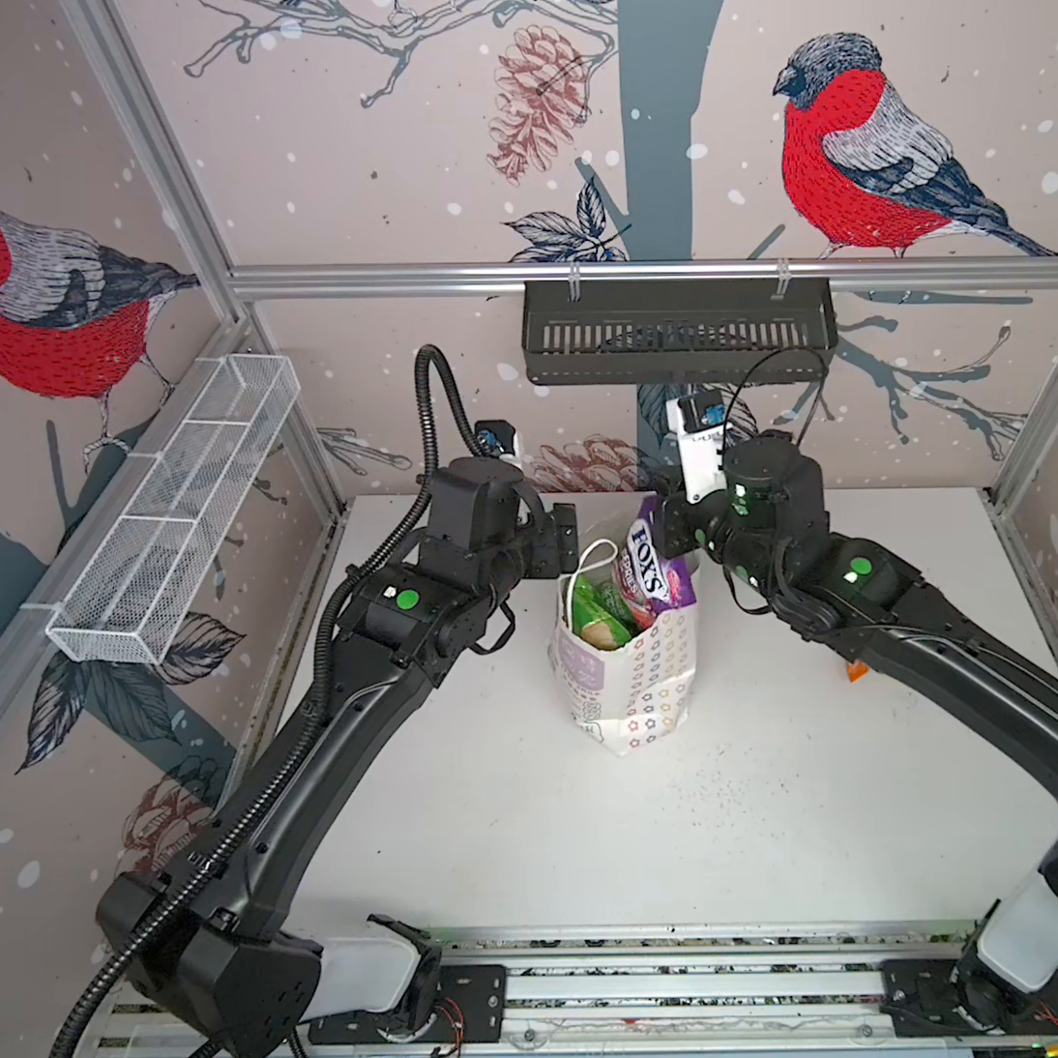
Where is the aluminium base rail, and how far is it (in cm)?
(749, 991), 76.1 cm
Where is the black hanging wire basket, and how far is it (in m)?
(573, 337), 0.950 m
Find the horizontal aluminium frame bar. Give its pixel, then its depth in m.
(532, 278), 0.952 m
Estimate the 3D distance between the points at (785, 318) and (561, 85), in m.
0.39
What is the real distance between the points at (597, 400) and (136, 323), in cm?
60.2
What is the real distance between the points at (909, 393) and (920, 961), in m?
0.80
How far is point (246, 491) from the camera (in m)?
0.82
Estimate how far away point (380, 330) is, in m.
1.03
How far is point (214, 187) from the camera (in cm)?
87.5
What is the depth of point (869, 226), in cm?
92.8
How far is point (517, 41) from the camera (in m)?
0.78
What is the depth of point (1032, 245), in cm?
93.9
